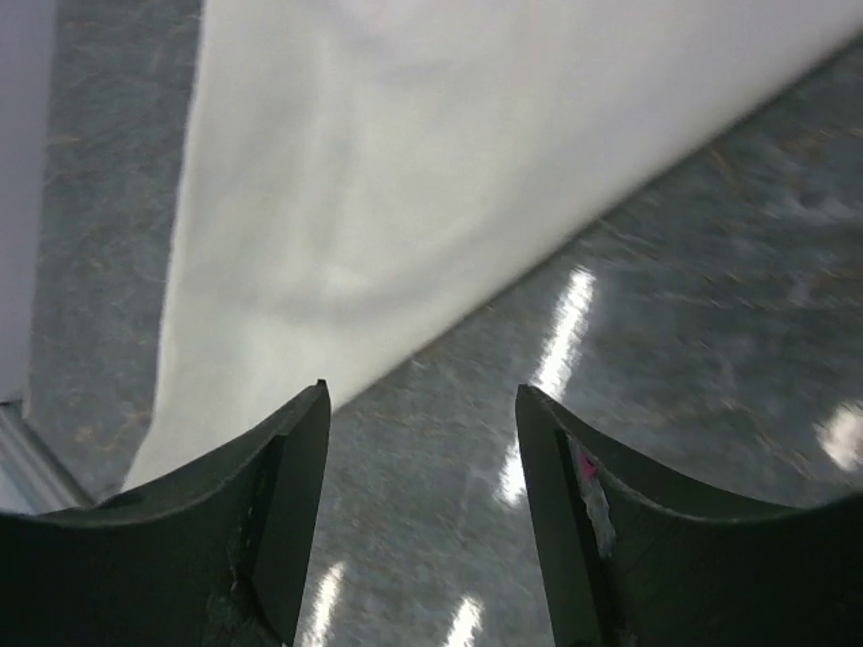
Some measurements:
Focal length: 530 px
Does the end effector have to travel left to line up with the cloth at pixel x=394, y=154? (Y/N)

Y

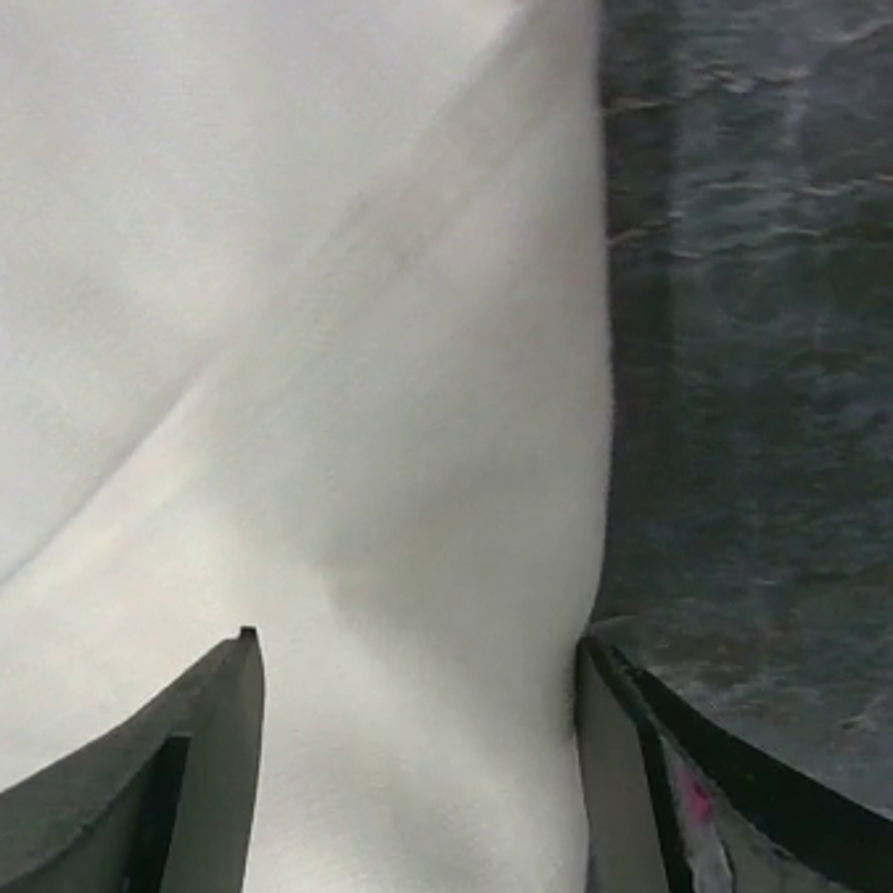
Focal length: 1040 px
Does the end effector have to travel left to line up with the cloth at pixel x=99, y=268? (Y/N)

Y

